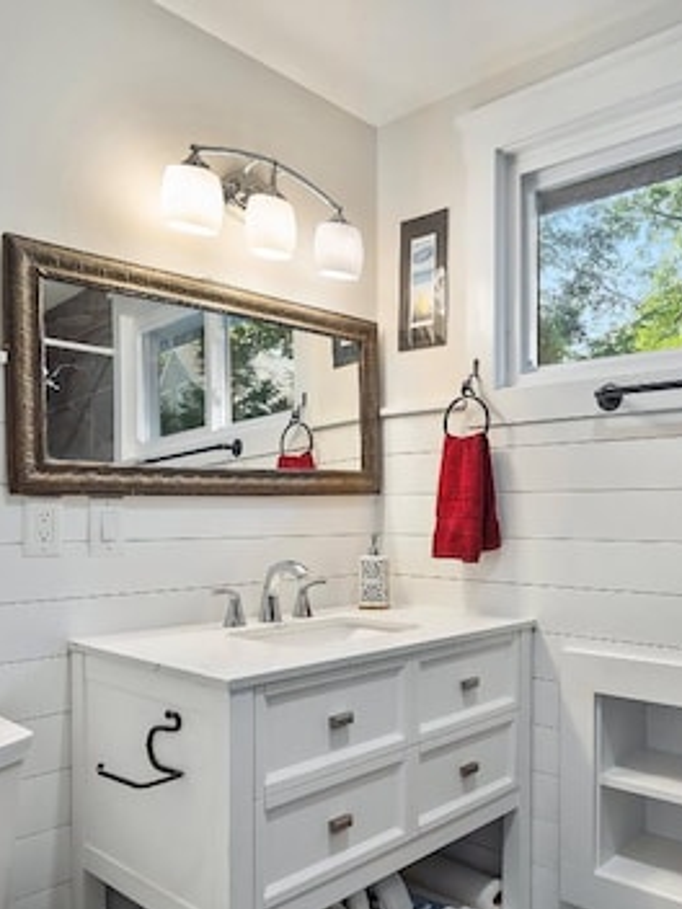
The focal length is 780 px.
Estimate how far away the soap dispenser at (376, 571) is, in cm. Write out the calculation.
Opposite edges: (373, 533), (376, 609)
Physical size ≈ 21.7 cm
Size in pixels = sqrt((376 - 373)^2 + (609 - 533)^2) = 76 px
Depth = focal length * physical size / size in pixels = 780 * 21.7 / 76 = 222.7 cm
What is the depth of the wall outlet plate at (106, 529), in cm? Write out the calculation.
Opposite edges: (105, 497), (106, 554)
Physical size ≈ 12.7 cm
Size in pixels = sqrt((106 - 105)^2 + (554 - 497)^2) = 57 px
Depth = focal length * physical size / size in pixels = 780 * 12.7 / 57 = 173.8 cm
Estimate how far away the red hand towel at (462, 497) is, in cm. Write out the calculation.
Opposite edges: (467, 434), (467, 563)
Physical size ≈ 33.8 cm
Size in pixels = 563 - 434 = 129 px
Depth = focal length * physical size / size in pixels = 780 * 33.8 / 129 = 204.4 cm
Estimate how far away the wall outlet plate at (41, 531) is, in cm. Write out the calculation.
Opposite edges: (41, 498), (41, 557)
Physical size ≈ 12.6 cm
Size in pixels = 557 - 498 = 59 px
Depth = focal length * physical size / size in pixels = 780 * 12.6 / 59 = 166.6 cm
